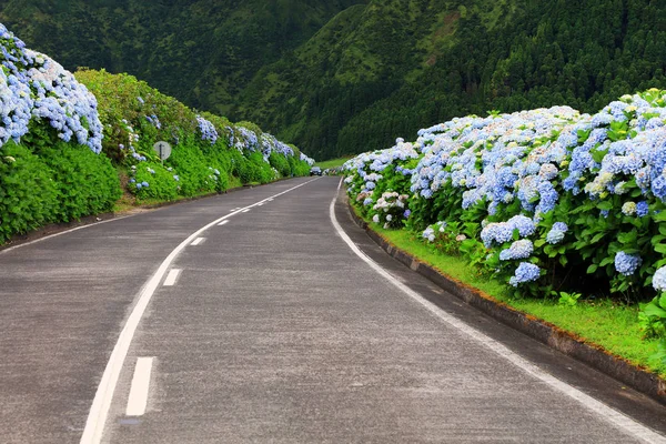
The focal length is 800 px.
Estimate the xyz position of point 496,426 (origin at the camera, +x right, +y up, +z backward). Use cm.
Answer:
(107, -134, -521)

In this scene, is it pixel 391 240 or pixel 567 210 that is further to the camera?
pixel 391 240

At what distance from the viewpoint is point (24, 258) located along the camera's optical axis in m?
14.0

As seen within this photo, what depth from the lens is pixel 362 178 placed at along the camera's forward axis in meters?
27.6

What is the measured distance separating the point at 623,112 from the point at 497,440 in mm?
5572

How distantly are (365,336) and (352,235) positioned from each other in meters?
11.3

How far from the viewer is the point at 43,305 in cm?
935

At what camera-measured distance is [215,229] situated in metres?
20.0

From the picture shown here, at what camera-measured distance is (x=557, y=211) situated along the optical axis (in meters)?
9.31

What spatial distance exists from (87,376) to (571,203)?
5763 millimetres

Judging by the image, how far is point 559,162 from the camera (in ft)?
31.2

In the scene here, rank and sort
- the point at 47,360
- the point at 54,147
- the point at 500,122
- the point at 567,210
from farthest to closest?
the point at 54,147, the point at 500,122, the point at 567,210, the point at 47,360

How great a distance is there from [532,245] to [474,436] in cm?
466

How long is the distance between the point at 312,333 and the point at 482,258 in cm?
369

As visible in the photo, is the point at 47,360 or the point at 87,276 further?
the point at 87,276

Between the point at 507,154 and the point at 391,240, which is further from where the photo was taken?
the point at 391,240

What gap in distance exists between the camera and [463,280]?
1116 cm

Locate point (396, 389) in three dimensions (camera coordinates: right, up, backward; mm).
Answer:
(486, -1272, -6059)

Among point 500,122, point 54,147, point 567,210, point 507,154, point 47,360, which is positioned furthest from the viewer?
point 54,147

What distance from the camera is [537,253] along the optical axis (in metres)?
9.36

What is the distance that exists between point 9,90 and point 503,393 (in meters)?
14.1

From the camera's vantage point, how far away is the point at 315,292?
1052 cm

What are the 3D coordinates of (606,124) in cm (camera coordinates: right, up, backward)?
(315, 112, -917)
